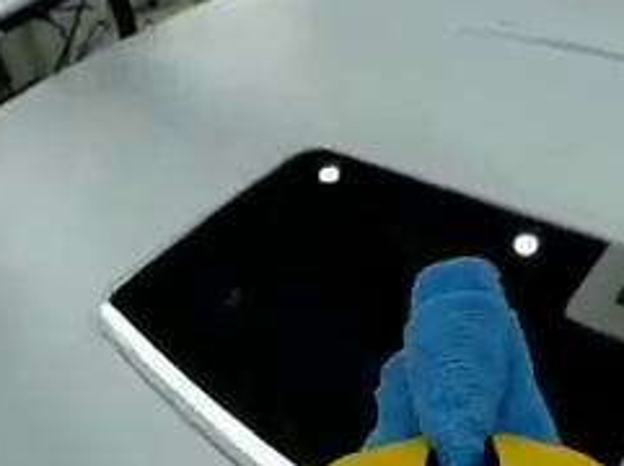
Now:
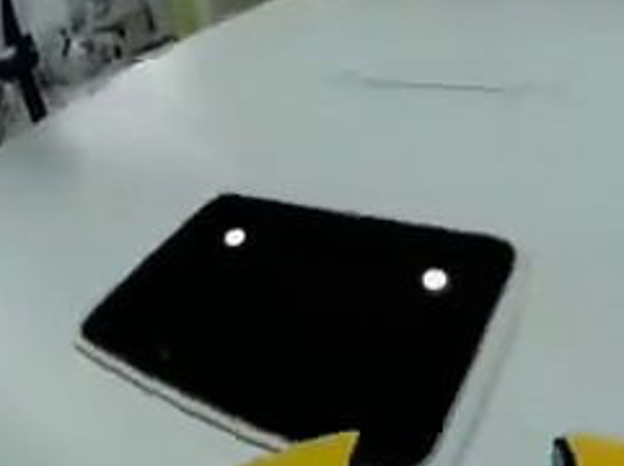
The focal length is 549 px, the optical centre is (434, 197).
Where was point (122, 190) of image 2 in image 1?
[199, 128]
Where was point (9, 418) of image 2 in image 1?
[9, 404]
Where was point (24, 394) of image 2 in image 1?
[31, 377]
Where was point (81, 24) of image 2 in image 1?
out of view
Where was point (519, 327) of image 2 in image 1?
out of view
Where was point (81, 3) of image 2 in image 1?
out of view
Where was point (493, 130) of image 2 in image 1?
out of view
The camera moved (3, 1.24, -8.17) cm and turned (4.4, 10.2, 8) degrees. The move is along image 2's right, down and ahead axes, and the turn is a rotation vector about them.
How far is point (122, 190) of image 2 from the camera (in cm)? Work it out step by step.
Same point in image 1: (199, 128)
Lens distortion: too large to triangulate
Depth ~ 42.6 cm
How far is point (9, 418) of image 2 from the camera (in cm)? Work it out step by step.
Same point in image 1: (9, 404)
Lens distortion: too large to triangulate
Depth ~ 21.8 cm
